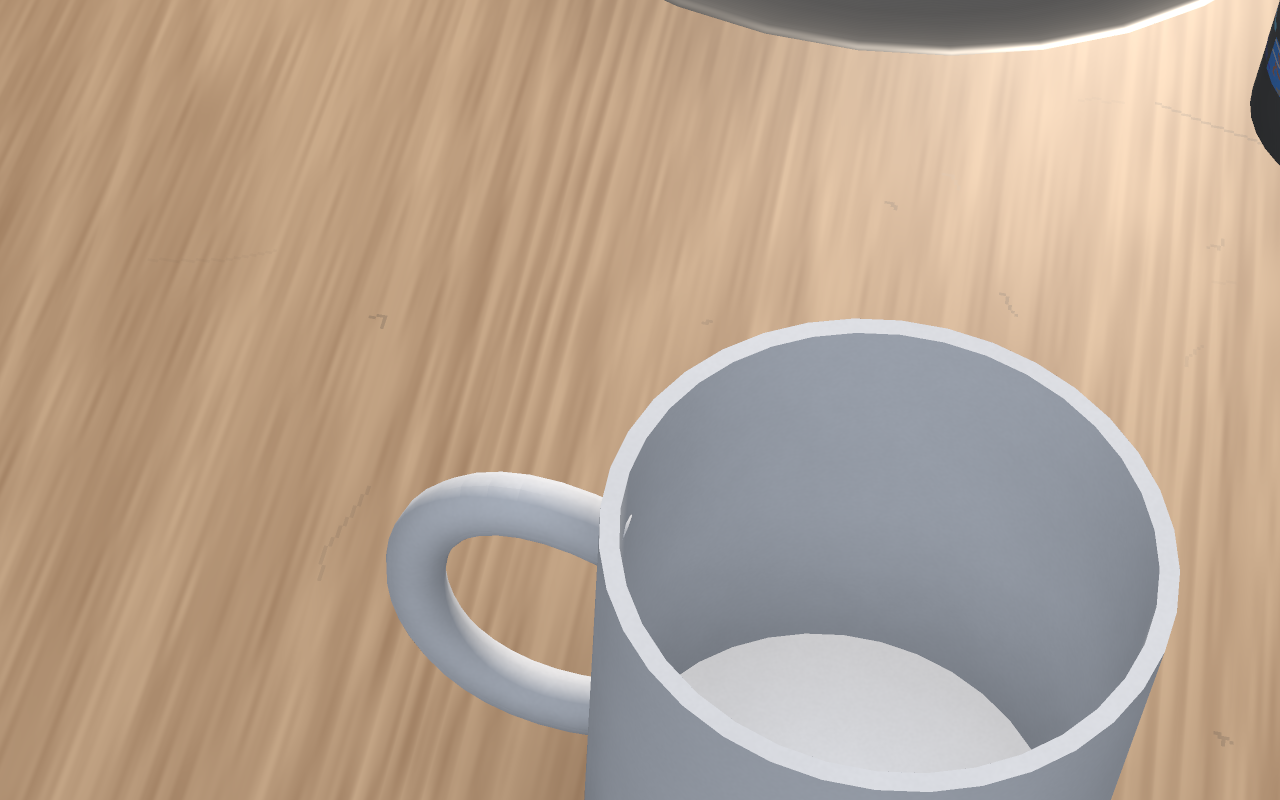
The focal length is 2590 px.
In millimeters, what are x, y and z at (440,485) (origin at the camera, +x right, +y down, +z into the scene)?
(-31, 13, 407)

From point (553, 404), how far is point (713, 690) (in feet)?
0.245

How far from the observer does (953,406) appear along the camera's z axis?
418 mm

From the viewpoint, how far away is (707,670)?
46.8cm

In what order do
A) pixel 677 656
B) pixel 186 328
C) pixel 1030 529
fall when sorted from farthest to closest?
pixel 186 328 → pixel 677 656 → pixel 1030 529

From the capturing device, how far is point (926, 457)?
0.430 meters

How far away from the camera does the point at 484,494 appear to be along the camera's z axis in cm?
40.0

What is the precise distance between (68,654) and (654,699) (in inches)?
5.68

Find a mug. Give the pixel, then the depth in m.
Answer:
[834, 579], 0.460 m

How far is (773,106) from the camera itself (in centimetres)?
56.6

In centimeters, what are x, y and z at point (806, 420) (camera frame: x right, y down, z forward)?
(2.7, 0.3, 42.4)

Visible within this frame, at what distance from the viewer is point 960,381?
41.3 cm

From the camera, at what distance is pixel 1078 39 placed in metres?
0.552

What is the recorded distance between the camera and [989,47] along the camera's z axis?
549 millimetres

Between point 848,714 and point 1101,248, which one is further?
point 1101,248

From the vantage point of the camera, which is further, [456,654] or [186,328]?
[186,328]

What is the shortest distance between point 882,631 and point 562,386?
0.086 meters

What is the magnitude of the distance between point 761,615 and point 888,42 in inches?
5.69
